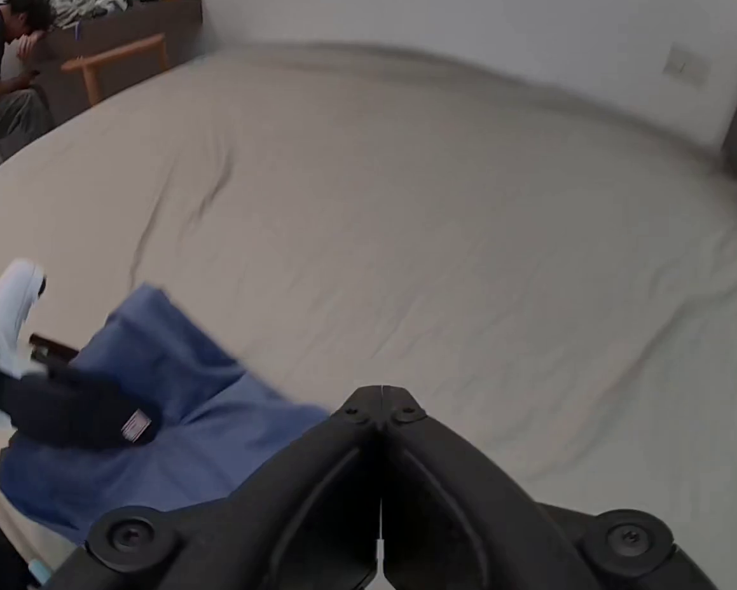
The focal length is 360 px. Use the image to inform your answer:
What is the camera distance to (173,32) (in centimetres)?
113.9

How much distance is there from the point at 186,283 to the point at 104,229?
0.644 ft

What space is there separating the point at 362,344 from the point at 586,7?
1.250 metres

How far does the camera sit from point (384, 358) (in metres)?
0.336

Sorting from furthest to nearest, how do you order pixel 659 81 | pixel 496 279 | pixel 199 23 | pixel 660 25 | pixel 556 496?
pixel 199 23 > pixel 659 81 > pixel 660 25 > pixel 496 279 > pixel 556 496

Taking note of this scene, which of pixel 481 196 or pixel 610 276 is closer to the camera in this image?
pixel 610 276

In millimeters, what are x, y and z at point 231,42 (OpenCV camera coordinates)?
(-650, -1118, 1289)

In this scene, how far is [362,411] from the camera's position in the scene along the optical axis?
0.325ft

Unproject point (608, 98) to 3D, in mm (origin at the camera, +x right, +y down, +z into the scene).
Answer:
(843, -658, 939)

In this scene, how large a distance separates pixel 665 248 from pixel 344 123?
2.103 ft

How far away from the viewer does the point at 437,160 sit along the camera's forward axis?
22.79 inches

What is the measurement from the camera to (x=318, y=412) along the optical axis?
0.954 ft

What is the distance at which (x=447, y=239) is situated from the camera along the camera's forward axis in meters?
0.445

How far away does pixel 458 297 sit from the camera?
15.16 inches

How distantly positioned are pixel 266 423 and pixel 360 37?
4.436ft

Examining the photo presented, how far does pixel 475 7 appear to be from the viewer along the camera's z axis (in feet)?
2.949

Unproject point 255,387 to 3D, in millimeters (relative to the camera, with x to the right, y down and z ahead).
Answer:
(-99, 83, 304)

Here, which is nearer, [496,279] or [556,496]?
[556,496]

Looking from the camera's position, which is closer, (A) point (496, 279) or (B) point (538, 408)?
(B) point (538, 408)

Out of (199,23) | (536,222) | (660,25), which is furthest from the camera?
(199,23)

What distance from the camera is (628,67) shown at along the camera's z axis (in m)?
0.829

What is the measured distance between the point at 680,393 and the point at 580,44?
45.10 inches

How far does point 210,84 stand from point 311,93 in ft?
1.090
